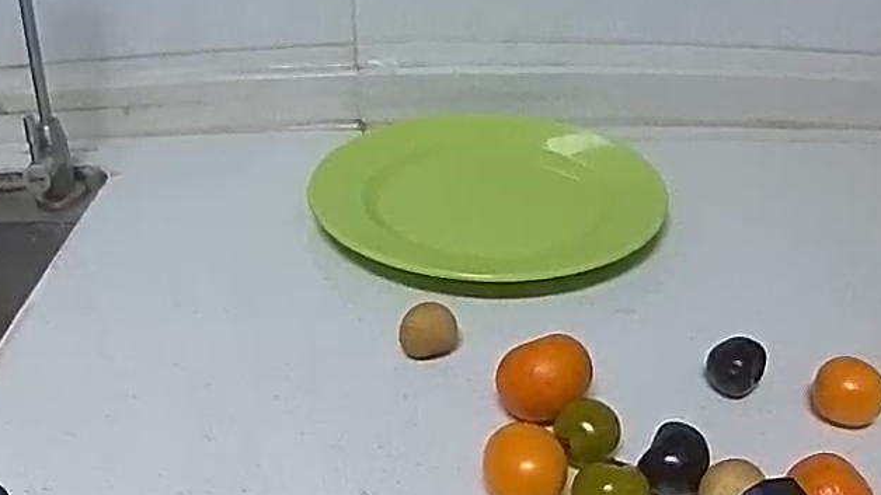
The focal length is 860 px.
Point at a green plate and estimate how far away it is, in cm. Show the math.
Location: (495, 201)
Opposite edges: (309, 199), (665, 199)
Apparent span = 665 − 309 = 356 px
Actual span ≈ 21.6 cm
Depth = focal length × actual span ÷ apparent span = 860 × 21.6 ÷ 356 = 52.2 cm
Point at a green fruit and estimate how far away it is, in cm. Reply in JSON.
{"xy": [605, 491], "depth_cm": 30.0}
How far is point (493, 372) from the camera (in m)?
0.397
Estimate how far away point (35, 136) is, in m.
0.578
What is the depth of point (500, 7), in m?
0.628
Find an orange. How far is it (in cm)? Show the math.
Location: (542, 372)
Opposite edges: (504, 406), (581, 345)
Apparent span = √((581 − 504)² + (406 − 345)²) = 98 px
Actual span ≈ 4.1 cm
Depth = focal length × actual span ÷ apparent span = 860 × 4.1 ÷ 98 = 36.0 cm
